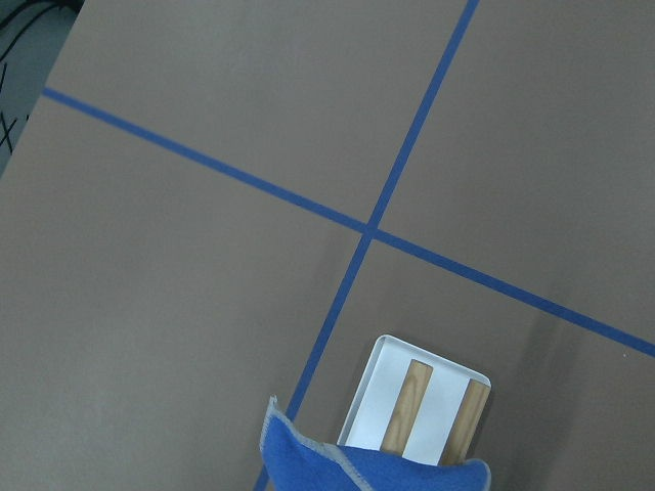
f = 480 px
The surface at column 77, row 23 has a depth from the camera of 52.9 cm.
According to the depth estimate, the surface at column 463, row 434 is 31.9 cm from the camera.
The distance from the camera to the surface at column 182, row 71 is 50.2 cm.
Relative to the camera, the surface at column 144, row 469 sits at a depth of 45.7 cm.
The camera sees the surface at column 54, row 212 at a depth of 50.5 cm.
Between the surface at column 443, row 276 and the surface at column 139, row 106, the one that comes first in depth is the surface at column 443, row 276.
